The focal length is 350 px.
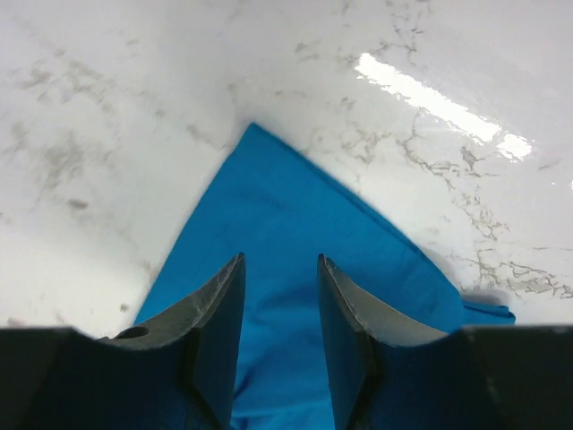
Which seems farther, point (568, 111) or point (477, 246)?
point (477, 246)

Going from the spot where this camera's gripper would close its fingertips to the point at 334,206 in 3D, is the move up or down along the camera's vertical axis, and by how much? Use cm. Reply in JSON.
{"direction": "up", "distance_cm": 2.6}

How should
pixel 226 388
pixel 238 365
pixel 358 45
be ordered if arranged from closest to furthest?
pixel 226 388 < pixel 358 45 < pixel 238 365

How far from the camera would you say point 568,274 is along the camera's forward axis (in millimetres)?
205

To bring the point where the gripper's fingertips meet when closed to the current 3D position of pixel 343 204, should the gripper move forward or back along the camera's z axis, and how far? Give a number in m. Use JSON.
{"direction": "forward", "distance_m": 0.047}

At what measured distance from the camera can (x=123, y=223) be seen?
0.218 meters

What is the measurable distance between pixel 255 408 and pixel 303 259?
0.407 ft

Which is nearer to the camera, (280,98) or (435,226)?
(280,98)

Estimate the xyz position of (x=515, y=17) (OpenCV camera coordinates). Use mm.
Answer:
(102, -88, 154)

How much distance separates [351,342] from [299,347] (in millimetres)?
176

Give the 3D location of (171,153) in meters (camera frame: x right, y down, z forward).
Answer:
(-0.063, -0.035, 0.195)

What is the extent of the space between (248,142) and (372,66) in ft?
0.239

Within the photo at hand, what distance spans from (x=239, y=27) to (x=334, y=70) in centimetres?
5.0

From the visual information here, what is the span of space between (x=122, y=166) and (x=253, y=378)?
0.171m

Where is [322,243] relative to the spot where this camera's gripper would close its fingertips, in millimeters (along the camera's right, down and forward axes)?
(24, -5, 59)

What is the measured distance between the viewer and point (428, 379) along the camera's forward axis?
1.71 inches

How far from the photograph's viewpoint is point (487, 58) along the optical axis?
0.162 meters

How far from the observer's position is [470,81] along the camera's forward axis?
0.166m

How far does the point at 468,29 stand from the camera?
157 millimetres

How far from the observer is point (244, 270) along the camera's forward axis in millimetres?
141

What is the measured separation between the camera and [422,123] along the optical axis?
176mm

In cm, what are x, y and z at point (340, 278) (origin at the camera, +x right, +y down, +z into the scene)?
(1.9, 2.1, 11.6)

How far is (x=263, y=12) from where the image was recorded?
16.2cm

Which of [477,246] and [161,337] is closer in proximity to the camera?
[161,337]

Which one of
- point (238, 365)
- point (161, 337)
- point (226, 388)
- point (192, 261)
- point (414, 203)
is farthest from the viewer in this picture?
point (238, 365)

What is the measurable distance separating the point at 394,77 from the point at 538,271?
14.5 centimetres

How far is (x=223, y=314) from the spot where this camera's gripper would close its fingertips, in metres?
0.057
